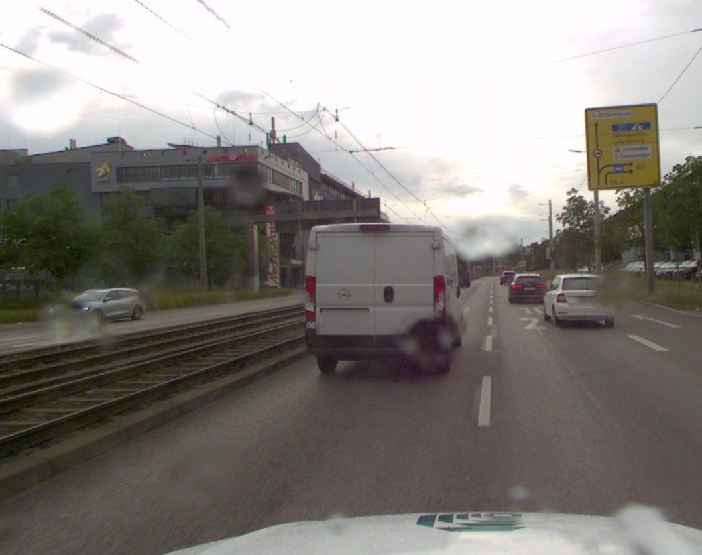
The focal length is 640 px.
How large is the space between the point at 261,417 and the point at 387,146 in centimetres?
1646

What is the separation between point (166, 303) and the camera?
4308 centimetres

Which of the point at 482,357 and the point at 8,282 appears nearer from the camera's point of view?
the point at 482,357

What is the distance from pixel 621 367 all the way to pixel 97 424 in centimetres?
712

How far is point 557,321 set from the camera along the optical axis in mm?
16310

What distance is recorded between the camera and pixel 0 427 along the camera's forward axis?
768 cm

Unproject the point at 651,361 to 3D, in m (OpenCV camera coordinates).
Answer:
(4.91, 1.35, 9.83)

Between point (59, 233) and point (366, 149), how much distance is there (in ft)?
72.4

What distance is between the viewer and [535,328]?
52.9ft

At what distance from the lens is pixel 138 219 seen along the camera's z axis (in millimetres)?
46308

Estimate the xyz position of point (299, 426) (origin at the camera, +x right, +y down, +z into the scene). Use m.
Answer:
(-0.45, 1.44, 6.51)

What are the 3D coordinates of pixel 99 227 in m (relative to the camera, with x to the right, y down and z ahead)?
(-14.15, -2.90, 40.46)

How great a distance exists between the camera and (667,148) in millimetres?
26680

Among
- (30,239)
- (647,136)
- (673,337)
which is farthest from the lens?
(30,239)

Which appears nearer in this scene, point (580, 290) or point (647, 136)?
point (580, 290)

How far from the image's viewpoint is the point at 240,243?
66.3 m

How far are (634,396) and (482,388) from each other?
186cm

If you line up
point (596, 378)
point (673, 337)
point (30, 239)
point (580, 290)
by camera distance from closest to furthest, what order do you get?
1. point (596, 378)
2. point (673, 337)
3. point (580, 290)
4. point (30, 239)

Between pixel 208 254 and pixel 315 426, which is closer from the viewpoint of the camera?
pixel 315 426

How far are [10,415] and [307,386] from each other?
3393 mm

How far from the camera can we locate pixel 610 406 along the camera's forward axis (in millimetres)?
6725

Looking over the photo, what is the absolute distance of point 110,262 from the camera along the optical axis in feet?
136

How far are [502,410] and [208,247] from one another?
52074 mm
